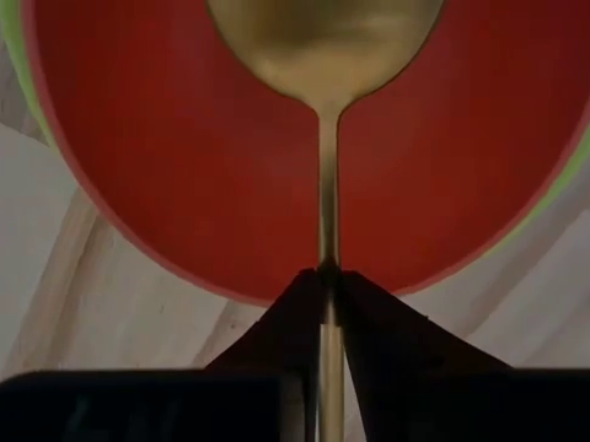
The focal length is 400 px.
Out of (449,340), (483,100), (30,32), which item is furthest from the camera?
(483,100)

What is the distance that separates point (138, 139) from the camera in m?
0.14

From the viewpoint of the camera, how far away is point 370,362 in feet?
0.26

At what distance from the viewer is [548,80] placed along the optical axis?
11.8 cm

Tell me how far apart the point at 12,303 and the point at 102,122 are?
15.6 centimetres

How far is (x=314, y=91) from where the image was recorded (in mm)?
113

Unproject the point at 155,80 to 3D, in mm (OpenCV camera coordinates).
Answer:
(-50, -50, 141)

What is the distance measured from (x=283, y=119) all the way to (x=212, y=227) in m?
0.06

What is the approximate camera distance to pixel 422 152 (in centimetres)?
15.9

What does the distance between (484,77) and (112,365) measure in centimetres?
24.5

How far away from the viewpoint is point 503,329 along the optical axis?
24.7 cm

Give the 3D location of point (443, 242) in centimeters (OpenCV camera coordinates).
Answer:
(5.1, 0.7, 13.8)

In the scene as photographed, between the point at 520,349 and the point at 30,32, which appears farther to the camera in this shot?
the point at 520,349

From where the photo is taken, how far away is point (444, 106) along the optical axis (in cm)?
15.2

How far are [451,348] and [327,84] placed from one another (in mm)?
78

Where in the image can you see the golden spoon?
[326, 184]

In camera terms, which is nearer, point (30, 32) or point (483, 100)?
point (30, 32)

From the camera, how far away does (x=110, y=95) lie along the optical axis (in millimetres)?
124
